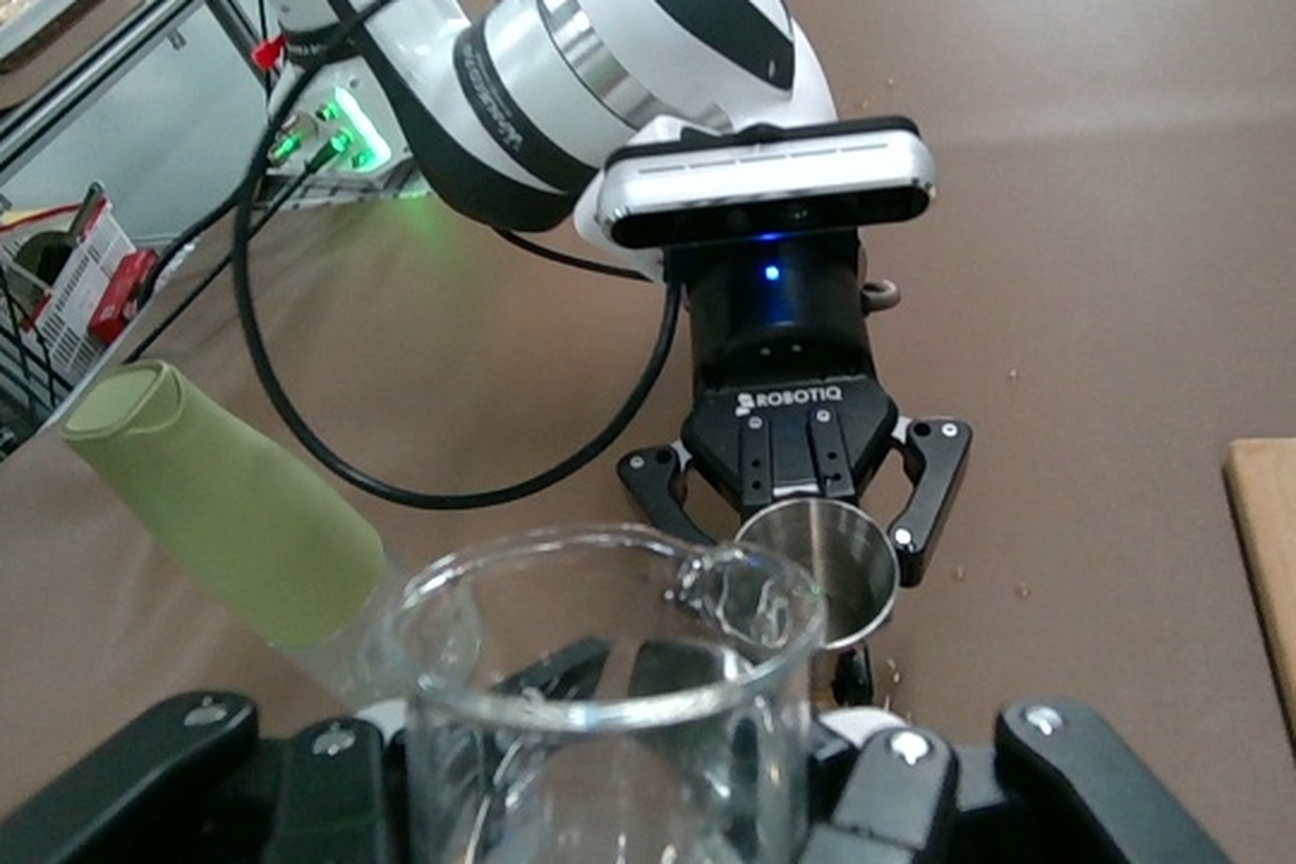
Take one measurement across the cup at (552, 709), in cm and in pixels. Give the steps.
Actual size ≈ 4.6 cm
Endpoints: (410, 709), (808, 709)
Size in pixels = 808 - 410 = 398 px
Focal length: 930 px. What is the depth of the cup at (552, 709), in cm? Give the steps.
Depth = focal length × actual size / size in pixels = 930 × 4.6 / 398 = 10.7 cm
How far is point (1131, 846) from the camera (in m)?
0.085
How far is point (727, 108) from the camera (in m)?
0.346
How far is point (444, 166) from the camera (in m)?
0.393
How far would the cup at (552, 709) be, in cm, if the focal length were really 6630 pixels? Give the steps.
Depth = focal length × actual size / size in pixels = 6630 × 4.6 / 398 = 76.6 cm
